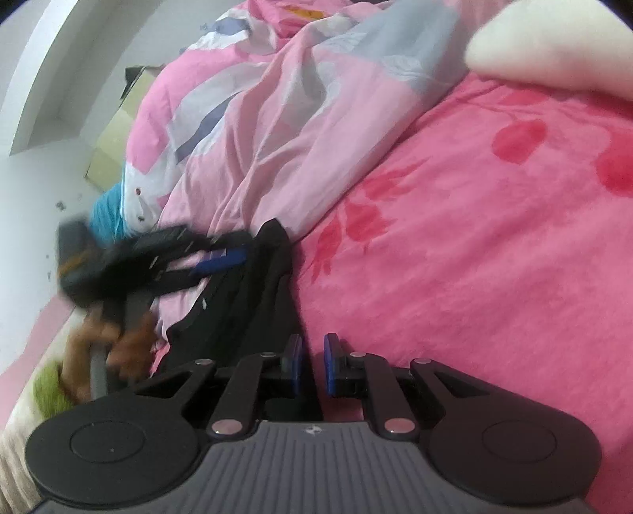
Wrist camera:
**depth of the spot at pixel (405, 130)**
25.9 cm

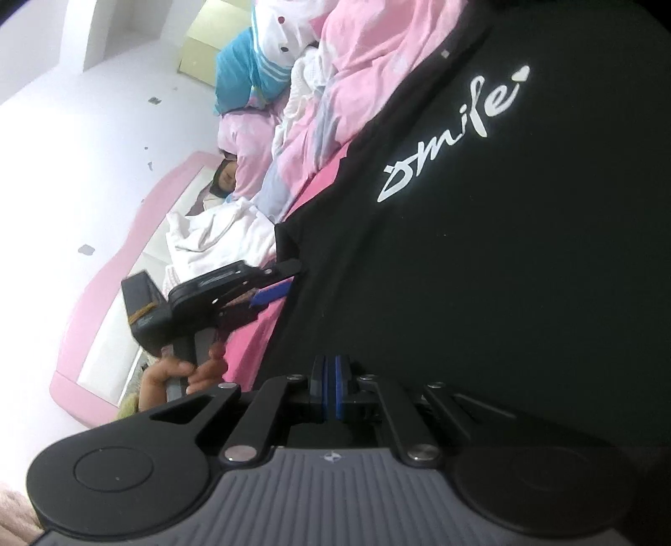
**depth of the spot at pixel (248, 154)**
84.7 cm

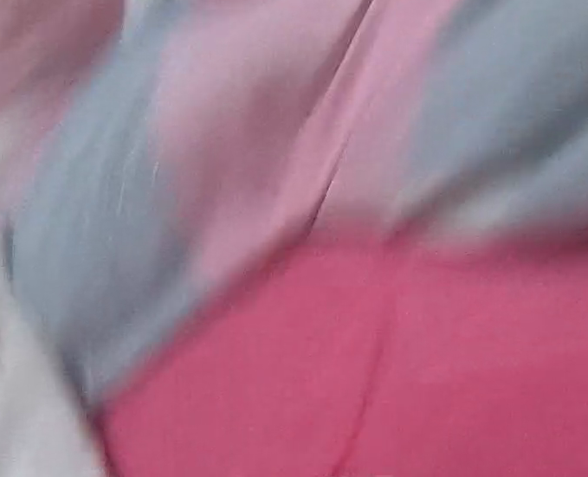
**depth of the spot at pixel (284, 286)**
26.7 cm

